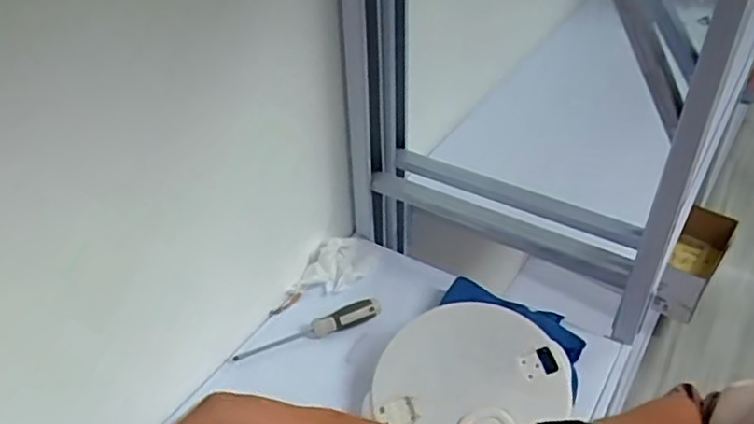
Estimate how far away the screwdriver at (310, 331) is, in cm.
79.5
